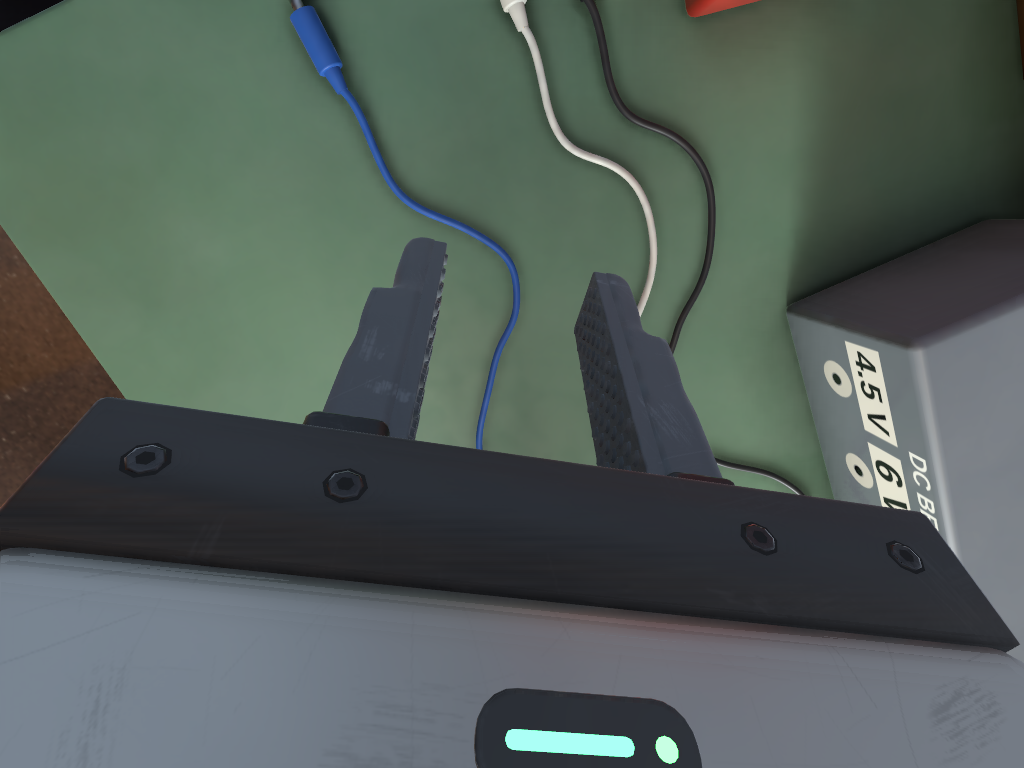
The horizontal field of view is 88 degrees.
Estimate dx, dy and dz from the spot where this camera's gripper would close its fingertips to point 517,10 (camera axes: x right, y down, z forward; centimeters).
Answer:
(0.2, -15.1, 10.4)

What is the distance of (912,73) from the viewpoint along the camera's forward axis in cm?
28.7

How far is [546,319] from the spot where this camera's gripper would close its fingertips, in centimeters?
16.2

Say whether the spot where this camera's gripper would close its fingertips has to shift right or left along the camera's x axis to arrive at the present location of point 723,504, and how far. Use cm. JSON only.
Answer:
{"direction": "right", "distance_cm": 2.7}

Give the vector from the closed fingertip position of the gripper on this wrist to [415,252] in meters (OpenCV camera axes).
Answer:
(-0.024, -0.005, -0.019)

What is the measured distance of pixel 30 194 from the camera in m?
0.269

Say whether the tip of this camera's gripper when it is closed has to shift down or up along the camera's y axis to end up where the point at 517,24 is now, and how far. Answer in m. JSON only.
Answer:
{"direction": "up", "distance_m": 0.147}

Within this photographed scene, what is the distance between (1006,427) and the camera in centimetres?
24.2

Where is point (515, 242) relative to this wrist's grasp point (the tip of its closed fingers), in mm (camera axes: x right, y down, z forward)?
(1, -52, 146)

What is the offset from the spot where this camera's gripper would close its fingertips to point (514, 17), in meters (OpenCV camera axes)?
(0.001, -0.149, 0.106)

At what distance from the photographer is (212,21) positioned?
0.832 feet

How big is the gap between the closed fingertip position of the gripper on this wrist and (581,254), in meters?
0.162

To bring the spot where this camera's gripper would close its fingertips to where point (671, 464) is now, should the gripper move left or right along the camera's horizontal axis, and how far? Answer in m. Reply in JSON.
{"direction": "right", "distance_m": 0.027}

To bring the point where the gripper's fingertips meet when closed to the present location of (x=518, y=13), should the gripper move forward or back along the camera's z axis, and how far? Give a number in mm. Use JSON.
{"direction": "forward", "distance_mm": 105}

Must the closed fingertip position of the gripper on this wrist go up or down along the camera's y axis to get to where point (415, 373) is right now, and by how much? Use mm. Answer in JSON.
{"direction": "down", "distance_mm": 25}

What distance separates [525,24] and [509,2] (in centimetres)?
1.2

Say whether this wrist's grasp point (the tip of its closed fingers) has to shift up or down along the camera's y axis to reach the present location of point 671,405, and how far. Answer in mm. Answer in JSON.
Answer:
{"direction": "down", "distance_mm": 31}

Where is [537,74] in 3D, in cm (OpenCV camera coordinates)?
(1.3, -15.5, 26.7)
